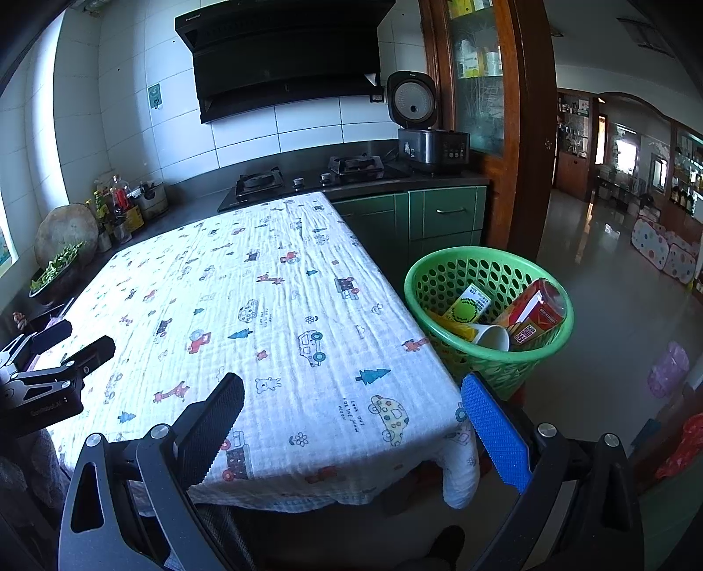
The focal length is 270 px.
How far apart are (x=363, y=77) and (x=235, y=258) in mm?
1173

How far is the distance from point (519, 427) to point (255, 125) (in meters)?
1.433

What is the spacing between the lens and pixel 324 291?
363 millimetres

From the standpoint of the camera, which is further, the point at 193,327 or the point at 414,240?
the point at 414,240

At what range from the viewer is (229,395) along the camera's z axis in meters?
0.094

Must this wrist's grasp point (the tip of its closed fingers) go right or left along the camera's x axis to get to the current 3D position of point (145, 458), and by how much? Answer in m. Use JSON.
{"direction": "left", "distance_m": 0.058}

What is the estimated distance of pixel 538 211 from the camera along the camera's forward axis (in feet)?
3.190

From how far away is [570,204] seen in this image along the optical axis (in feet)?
10.060

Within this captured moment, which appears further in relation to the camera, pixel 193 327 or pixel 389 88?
pixel 389 88

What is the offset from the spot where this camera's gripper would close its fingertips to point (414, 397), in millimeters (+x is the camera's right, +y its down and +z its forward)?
(55, 50, 92)

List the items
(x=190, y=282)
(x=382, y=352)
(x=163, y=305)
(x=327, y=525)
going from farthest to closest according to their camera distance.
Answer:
(x=327, y=525)
(x=190, y=282)
(x=163, y=305)
(x=382, y=352)

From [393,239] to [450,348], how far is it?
767 mm

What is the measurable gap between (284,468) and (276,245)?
41.2cm

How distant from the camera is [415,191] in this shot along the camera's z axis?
93.3 centimetres

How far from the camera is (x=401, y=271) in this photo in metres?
1.136

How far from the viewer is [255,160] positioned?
116.3 centimetres

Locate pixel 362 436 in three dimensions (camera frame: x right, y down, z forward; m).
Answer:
(0.010, 0.110, 0.198)

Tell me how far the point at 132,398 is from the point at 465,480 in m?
0.393

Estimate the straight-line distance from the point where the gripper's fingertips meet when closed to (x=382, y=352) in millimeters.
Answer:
144

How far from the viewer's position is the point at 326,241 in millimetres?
490

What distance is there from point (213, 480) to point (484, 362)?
0.310m

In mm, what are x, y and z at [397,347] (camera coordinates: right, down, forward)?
(48, 49, 272)

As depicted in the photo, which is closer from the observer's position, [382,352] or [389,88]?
[382,352]

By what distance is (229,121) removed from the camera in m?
1.008

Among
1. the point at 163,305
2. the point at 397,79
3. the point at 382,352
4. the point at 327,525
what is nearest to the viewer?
the point at 382,352

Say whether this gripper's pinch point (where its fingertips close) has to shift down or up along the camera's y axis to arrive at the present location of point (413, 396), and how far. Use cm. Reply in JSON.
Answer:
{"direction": "down", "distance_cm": 4.9}

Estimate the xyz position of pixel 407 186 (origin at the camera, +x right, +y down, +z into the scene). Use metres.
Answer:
(0.209, -0.414, 0.924)
